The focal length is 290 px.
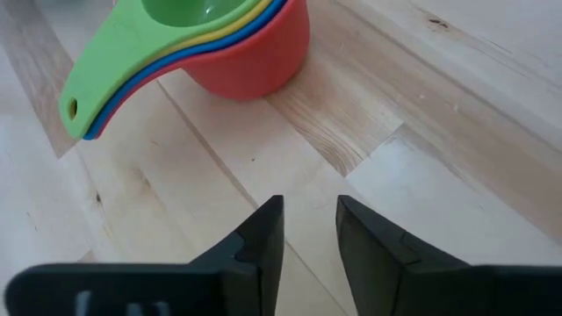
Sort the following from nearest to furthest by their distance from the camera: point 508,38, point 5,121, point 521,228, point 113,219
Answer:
point 521,228 → point 508,38 → point 113,219 → point 5,121

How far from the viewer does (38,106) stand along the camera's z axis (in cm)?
22.2

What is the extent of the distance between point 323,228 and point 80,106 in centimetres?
13.3

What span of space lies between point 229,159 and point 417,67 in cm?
11.8

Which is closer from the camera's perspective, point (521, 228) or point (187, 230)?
point (521, 228)

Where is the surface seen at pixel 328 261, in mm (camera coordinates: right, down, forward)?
(22, 49, 138)

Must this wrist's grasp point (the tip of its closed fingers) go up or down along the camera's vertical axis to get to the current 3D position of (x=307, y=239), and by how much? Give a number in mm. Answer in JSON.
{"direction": "down", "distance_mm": 21}

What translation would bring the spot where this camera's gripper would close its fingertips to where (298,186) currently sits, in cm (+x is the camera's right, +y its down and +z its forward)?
(-0.3, -0.4, 4.3)

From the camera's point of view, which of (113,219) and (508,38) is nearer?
(508,38)

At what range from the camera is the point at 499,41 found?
15.0 centimetres

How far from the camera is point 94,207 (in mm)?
180

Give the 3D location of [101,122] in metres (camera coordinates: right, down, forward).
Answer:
(-0.089, -0.018, 0.137)

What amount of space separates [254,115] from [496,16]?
0.478ft

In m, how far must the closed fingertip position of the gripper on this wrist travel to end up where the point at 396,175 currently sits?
0.06

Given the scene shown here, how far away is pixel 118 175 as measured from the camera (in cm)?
18.3

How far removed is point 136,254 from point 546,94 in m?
0.23

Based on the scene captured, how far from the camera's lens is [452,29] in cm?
15.8

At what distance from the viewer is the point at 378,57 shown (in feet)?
0.54

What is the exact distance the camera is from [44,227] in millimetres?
185

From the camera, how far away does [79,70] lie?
0.451 ft

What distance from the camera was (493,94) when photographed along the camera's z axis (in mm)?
142

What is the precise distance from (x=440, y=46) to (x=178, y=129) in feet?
0.53

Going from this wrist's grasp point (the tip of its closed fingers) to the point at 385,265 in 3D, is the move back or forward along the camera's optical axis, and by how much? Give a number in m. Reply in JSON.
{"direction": "back", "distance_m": 0.044}

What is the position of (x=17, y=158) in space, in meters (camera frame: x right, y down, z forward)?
(-0.199, -0.001, 0.210)

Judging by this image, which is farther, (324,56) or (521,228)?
(324,56)

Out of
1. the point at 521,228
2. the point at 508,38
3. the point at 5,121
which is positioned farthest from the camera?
the point at 5,121

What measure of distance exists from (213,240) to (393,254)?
0.11 m
